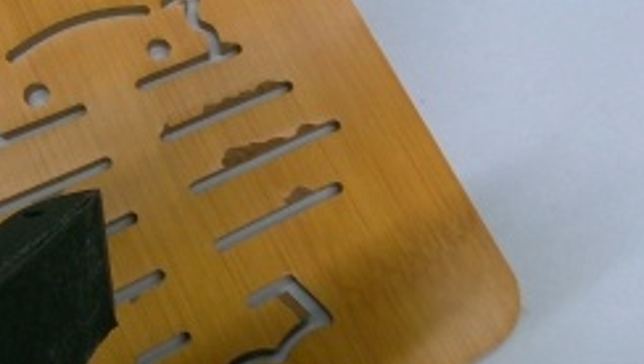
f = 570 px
**Determine the distance from the surface at (304,117) to the trivet at (172,199).**
about 0.039 meters

**Is the gap between the camera and the surface at (35,135) smaller than 0.1 meters? Yes or no?**
no

**what is distance of the surface at (428,146) to the camera**
about 0.153 meters

**Estimate how far the surface at (423,77) lies from the surface at (236,19) in the physical scene.**
about 0.055 meters

**If I'm looking through this camera, how far away is the trivet at (172,199)?**
about 0.138 meters

**Which object has the greater depth, the surface at (304,117) or the surface at (56,328)?**
the surface at (304,117)

